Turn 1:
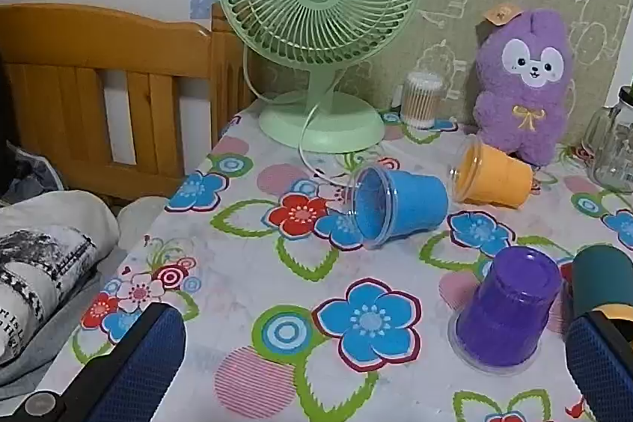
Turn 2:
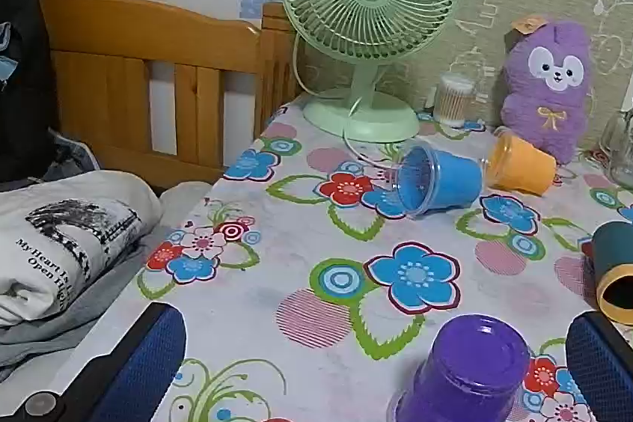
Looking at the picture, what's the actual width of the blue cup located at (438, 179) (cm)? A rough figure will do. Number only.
7
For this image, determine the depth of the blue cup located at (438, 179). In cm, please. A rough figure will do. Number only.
45
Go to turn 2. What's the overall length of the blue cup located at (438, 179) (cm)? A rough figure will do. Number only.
9
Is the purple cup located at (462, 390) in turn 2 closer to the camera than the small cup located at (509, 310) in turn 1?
yes
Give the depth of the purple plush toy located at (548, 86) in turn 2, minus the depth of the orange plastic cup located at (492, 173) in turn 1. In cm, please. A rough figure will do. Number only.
15
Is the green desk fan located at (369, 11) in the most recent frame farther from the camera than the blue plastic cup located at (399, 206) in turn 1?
yes
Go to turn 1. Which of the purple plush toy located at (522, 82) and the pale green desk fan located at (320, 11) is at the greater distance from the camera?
purple plush toy
